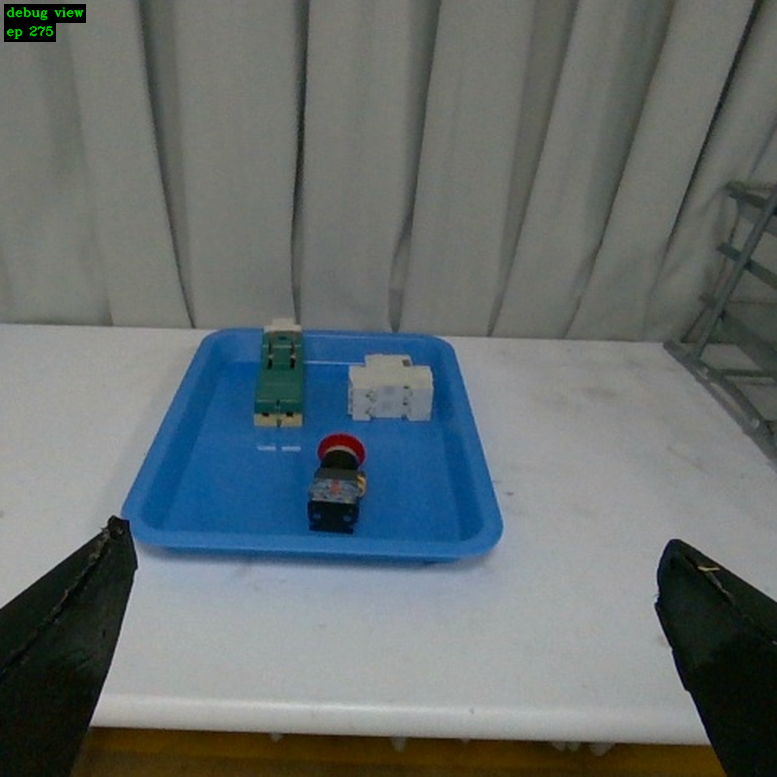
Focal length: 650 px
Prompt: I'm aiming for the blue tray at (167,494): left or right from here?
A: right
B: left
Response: B

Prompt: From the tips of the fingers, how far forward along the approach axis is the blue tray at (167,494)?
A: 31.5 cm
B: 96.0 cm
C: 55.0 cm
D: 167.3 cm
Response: A

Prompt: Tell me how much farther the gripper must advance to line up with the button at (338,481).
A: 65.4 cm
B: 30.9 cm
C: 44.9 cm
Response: B

